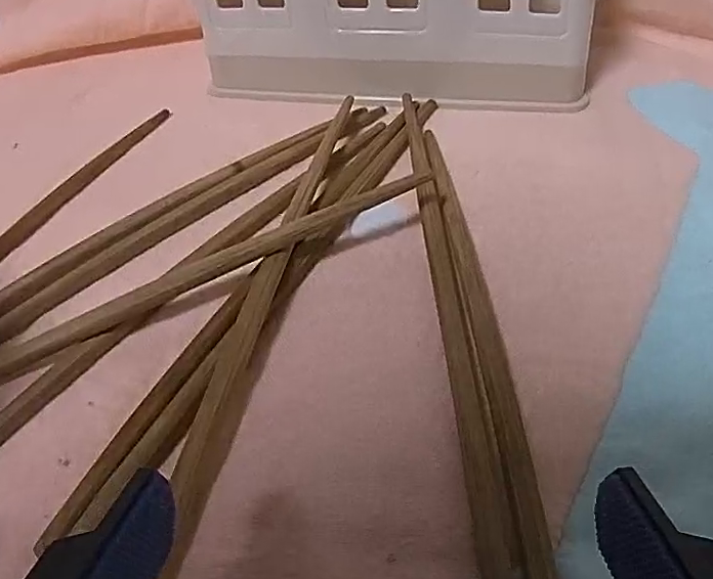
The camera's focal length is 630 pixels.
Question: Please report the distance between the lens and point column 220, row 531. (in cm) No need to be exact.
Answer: 15 centimeters or so.

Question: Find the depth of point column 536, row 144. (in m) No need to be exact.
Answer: Approximately 0.26 meters.

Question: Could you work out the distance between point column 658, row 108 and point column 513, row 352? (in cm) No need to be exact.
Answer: Around 18 centimeters, point to point.

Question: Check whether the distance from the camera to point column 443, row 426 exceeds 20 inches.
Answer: Nope.

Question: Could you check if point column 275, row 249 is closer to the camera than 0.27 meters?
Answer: Yep.

